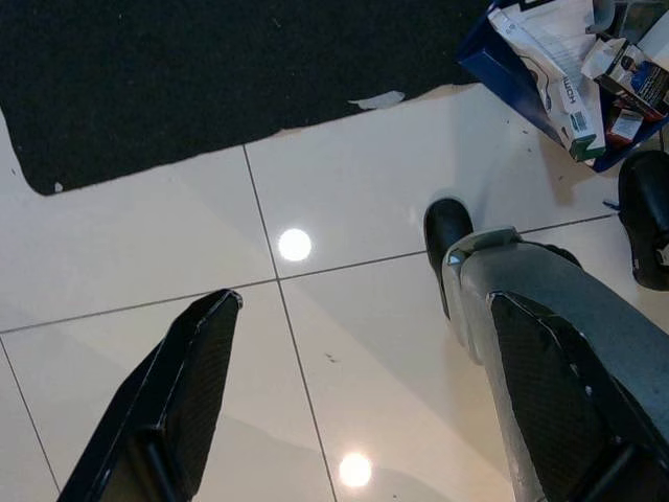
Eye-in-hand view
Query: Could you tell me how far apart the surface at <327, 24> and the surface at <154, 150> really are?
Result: 0.338 m
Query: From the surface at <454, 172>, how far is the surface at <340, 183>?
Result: 0.169 m
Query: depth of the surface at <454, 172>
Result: 0.618 m
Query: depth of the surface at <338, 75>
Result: 0.616 m
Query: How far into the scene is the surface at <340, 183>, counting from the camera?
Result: 0.648 m
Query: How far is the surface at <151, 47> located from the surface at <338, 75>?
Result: 0.301 m
